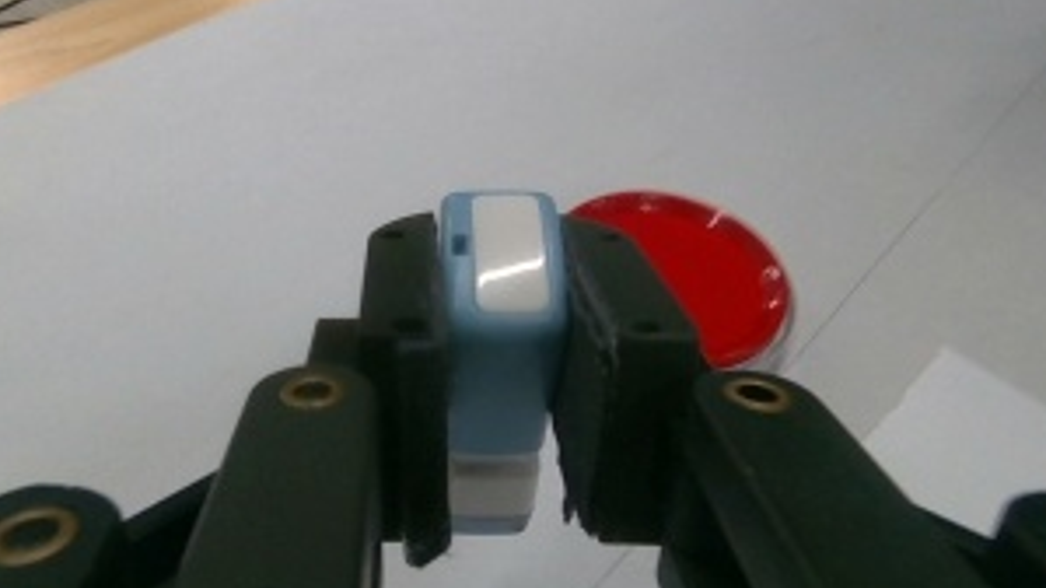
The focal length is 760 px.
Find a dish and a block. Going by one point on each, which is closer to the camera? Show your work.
Dish: pixel (701, 278), depth ≈ 23.5 cm
Block: pixel (495, 344), depth ≈ 10.0 cm
Depths: 10.0 < 23.5
Closer: block
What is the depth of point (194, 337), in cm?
23.1
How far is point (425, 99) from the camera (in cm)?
31.8
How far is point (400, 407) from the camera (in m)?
0.085
